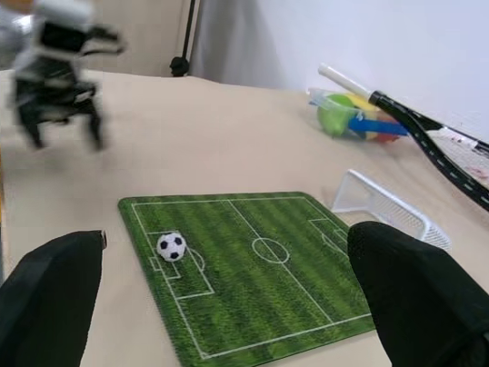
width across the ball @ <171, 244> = 0.023 m.
